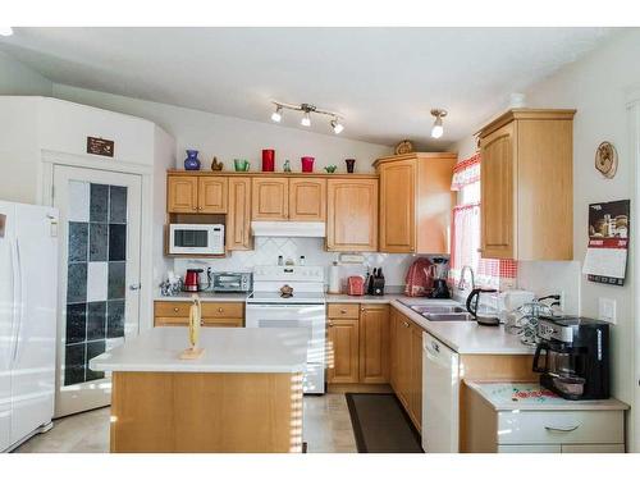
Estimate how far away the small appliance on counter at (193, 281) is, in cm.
450.4
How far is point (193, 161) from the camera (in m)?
4.48
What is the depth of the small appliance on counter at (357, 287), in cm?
447.7
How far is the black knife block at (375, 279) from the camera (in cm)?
451.8
